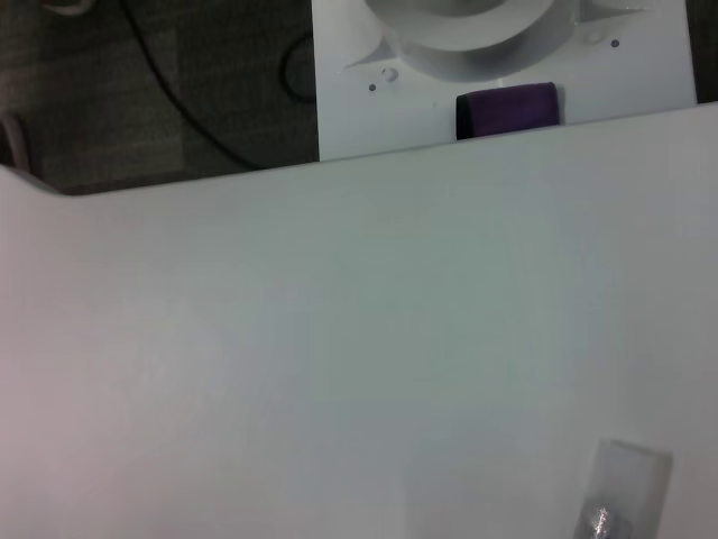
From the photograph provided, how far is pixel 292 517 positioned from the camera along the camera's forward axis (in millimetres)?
250

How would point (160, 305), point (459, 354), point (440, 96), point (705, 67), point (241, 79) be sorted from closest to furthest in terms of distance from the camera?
1. point (459, 354)
2. point (160, 305)
3. point (440, 96)
4. point (705, 67)
5. point (241, 79)

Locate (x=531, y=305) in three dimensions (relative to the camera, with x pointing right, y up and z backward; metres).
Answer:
(0.061, -0.011, -0.233)

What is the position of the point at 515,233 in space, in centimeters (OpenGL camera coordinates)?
(5.7, 1.4, -23.7)

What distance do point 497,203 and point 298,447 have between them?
114 mm

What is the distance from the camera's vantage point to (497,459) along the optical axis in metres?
0.23

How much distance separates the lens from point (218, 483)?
260mm

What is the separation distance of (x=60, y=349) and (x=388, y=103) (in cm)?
62.4

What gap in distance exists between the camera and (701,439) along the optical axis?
22.0cm

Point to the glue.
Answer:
[625, 494]

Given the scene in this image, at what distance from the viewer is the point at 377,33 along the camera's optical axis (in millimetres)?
845

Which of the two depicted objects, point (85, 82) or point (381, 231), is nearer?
point (381, 231)

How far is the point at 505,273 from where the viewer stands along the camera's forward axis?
236 millimetres

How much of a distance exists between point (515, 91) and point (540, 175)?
577 mm

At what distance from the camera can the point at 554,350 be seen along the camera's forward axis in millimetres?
230

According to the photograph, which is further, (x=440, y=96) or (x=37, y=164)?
(x=37, y=164)

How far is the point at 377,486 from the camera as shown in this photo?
0.24 metres

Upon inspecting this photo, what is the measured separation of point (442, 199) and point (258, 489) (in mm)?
126
